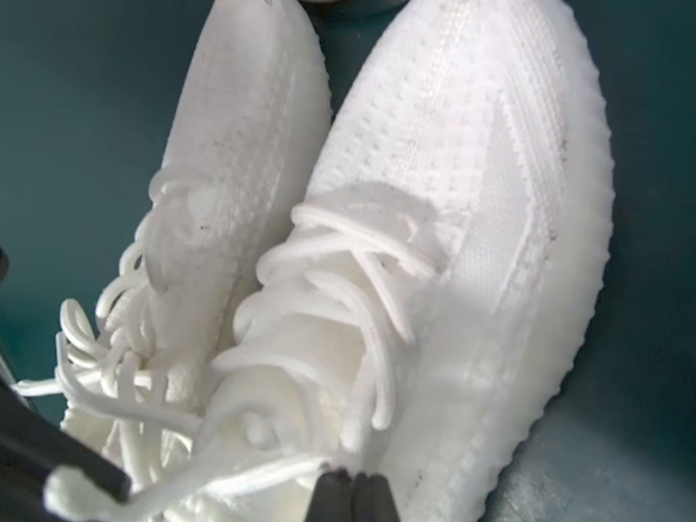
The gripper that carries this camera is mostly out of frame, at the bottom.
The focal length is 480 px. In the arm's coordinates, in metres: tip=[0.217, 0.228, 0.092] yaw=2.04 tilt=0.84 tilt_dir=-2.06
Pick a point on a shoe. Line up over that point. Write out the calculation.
Shoe: at (409, 328)
Going straight down, the gripper lands at: (431, 458)
Gap right in the picture ~ 0.001 m
Gap up in the picture ~ 0.033 m
Picture right, in the arm's axes = (cos(yaw), sin(yaw)) = (cos(2.04), sin(2.04)) = (-0.452, 0.892)
Picture up, in the arm's axes = (-sin(yaw), cos(yaw)) = (-0.892, -0.452)
Move = gap right * picture right + gap up * picture up = 0.001 * (-0.452, 0.892) + 0.033 * (-0.892, -0.452) = (-0.030, -0.014) m
New position = tip + move = (0.217, 0.228) + (-0.030, -0.014) = (0.187, 0.214) m
Length of the move = sqrt((-0.030)**2 + (-0.014)**2) = 0.033 m
Lined up before moving (within 0.02 m)? 0.033 >= 0.02, so no
